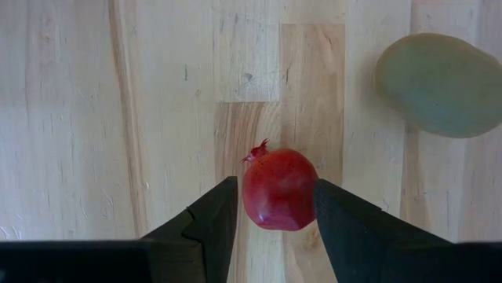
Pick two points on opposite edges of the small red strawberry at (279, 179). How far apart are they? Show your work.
True size ≈ 4.4 cm
Opposite edges: (276, 229), (281, 148)
Size in pixels = sqrt((281 - 276)^2 + (229 - 148)^2) = 81 px
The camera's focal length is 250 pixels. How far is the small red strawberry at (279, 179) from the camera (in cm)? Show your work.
Depth = focal length * true size / size in pixels = 250 * 4.4 / 81 = 13.6 cm
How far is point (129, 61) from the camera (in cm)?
15.4
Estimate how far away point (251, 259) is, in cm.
17.8
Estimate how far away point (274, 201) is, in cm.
12.9
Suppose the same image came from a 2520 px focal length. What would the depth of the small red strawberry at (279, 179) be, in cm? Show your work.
Depth = focal length * true size / size in pixels = 2520 * 4.4 / 81 = 136.9 cm
